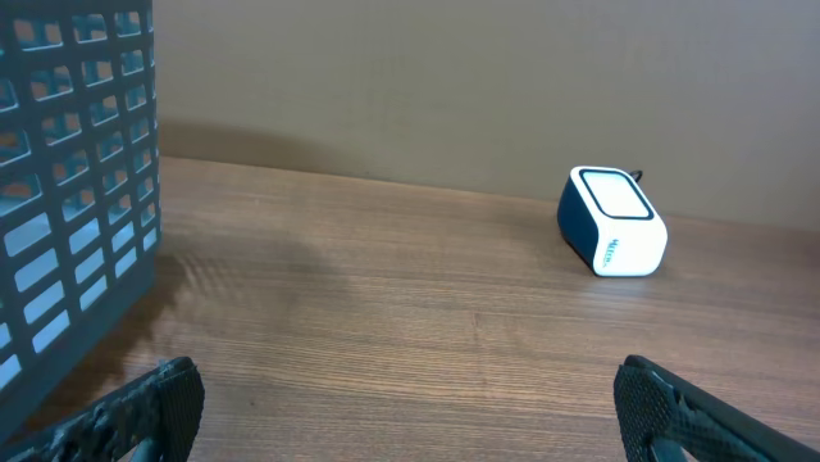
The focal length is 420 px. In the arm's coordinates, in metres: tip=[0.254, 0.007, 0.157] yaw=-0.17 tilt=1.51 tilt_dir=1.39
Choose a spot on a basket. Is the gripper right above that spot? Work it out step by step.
Basket: pixel (81, 231)
Where the gripper would land: below the image
Gap right in the image ≈ -0.192 m
Gap up in the image ≈ 0.152 m
Image right, in the arm's axes = (cos(yaw), sin(yaw)) = (cos(-0.17), sin(-0.17)) = (0.986, -0.169)
Image up, in the arm's axes = (-sin(yaw), cos(yaw)) = (0.169, 0.986)
Move = gap right × image right + gap up × image up = -0.192 × (0.986, -0.169) + 0.152 × (0.169, 0.986) = (-0.164, 0.182) m
Goal = tip + move = (0.254, 0.007) + (-0.164, 0.182) = (0.090, 0.189) m
Distance to move = √((-0.164)² + 0.182²) = 0.245 m
Lined up (within 0.02 m)? 0.245 ≥ 0.02, so no
